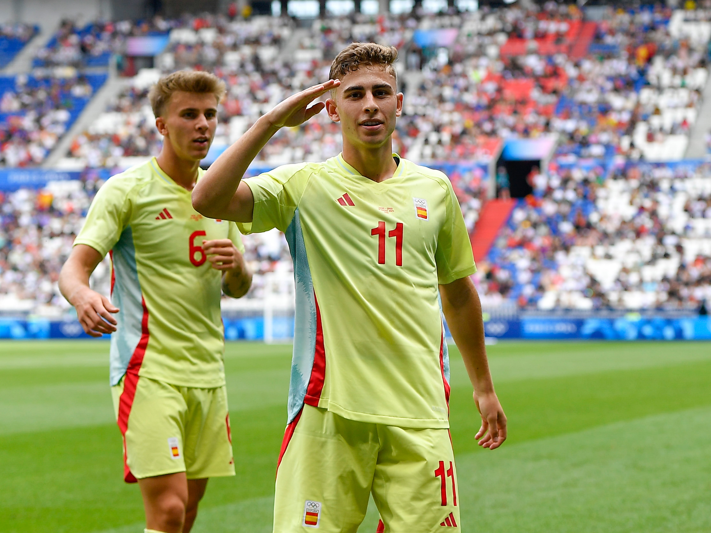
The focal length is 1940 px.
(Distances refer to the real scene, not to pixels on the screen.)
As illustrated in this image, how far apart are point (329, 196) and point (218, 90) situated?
302 cm

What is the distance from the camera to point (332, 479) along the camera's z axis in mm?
6407

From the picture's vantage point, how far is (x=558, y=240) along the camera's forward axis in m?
62.9

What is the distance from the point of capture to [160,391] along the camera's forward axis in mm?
8839

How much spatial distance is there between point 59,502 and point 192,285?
5.58m

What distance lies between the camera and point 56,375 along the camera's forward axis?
35.4m

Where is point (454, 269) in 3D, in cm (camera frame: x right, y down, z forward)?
(37, 1, 723)

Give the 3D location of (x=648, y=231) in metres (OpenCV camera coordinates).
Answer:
(9.30, -1.10, 61.44)

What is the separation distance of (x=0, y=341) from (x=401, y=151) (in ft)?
55.7

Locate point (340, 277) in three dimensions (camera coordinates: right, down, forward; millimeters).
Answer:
(-53, 38, 6645)

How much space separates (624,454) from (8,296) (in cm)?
5214

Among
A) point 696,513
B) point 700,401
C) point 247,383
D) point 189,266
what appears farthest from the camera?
point 247,383

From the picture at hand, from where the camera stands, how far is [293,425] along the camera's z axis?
6.67 metres

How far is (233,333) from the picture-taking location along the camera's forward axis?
2325 inches

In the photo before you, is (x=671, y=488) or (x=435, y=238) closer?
(x=435, y=238)

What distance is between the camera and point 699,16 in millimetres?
79020

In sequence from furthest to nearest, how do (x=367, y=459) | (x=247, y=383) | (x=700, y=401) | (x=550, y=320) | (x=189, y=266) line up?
1. (x=550, y=320)
2. (x=247, y=383)
3. (x=700, y=401)
4. (x=189, y=266)
5. (x=367, y=459)

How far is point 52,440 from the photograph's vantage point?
804 inches

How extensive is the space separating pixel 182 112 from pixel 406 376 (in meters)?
3.19

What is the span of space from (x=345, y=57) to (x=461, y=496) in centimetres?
830

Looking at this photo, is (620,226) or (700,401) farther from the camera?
(620,226)

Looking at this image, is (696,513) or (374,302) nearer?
(374,302)

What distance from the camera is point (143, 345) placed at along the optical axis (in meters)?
9.01
